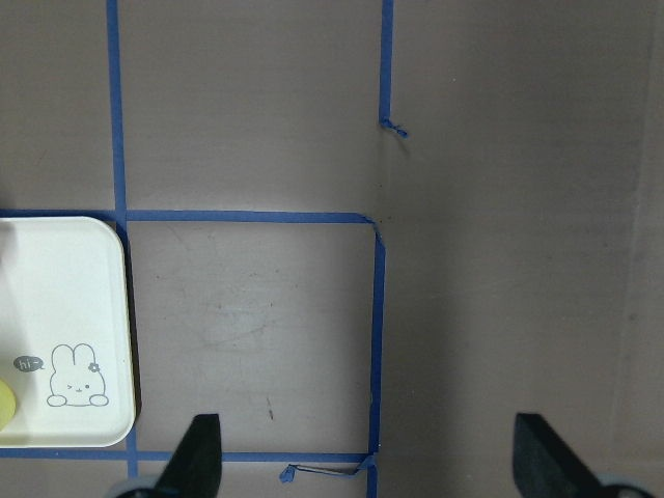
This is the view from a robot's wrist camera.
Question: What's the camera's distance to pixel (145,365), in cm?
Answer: The z-distance from the camera to pixel (145,365) is 46.6 cm.

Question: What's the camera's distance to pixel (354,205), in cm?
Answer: The z-distance from the camera to pixel (354,205) is 44.6 cm.

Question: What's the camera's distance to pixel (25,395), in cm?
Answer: The z-distance from the camera to pixel (25,395) is 46.7 cm.

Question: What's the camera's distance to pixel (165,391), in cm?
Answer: The z-distance from the camera to pixel (165,391) is 47.1 cm.

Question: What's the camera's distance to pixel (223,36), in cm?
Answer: The z-distance from the camera to pixel (223,36) is 42.2 cm.

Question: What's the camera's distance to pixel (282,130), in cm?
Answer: The z-distance from the camera to pixel (282,130) is 43.5 cm.

